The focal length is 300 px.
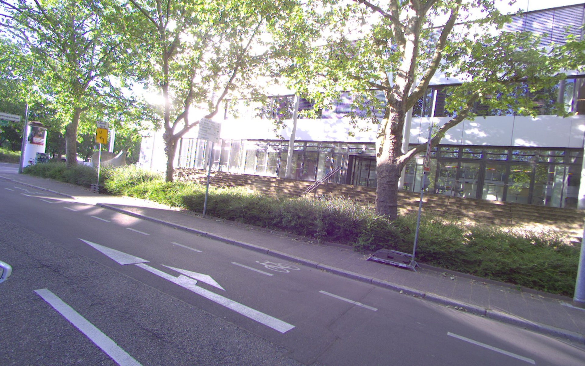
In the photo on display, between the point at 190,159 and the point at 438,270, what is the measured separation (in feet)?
85.9

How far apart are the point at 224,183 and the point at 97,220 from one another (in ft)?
40.4

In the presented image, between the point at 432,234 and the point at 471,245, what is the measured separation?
99 centimetres

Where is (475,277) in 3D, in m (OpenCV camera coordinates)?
(4.12, 1.88, 6.81)

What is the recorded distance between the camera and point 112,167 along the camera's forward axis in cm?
1785

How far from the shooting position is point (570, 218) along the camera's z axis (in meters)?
12.1

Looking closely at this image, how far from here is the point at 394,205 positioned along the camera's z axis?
28.2 ft

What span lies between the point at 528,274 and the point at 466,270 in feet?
3.82

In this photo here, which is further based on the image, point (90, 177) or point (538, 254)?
point (90, 177)

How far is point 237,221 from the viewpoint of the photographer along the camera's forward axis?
10.8 meters

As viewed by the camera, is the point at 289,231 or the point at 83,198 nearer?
the point at 289,231

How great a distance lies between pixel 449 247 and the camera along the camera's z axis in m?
7.53

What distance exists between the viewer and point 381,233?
26.3ft

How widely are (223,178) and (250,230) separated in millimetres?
12995

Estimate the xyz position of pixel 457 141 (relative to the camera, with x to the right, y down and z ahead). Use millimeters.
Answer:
(10131, -2977, 18643)

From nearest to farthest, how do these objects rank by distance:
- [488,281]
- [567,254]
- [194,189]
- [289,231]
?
[488,281], [567,254], [289,231], [194,189]

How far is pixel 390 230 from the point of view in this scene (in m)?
7.91

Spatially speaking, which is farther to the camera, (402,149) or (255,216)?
(255,216)

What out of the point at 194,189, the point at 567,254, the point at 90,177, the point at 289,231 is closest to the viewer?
the point at 567,254

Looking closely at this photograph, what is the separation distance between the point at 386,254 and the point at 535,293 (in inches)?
119

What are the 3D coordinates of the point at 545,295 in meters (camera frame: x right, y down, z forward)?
(5.17, 2.05, 6.17)

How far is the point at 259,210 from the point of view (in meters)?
10.6

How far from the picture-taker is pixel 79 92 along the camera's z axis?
60.4 ft
